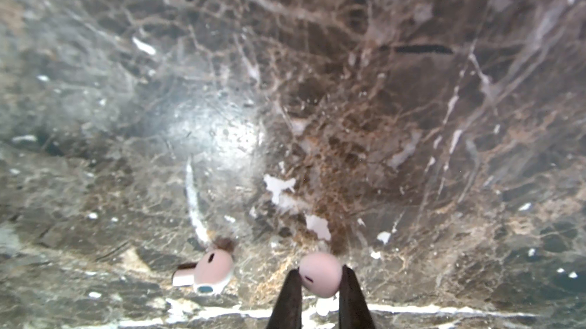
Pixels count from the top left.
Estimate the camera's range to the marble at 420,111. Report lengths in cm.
7.7

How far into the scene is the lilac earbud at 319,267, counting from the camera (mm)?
85

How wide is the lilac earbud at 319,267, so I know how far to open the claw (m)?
0.016

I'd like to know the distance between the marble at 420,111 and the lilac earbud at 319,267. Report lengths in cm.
6.1

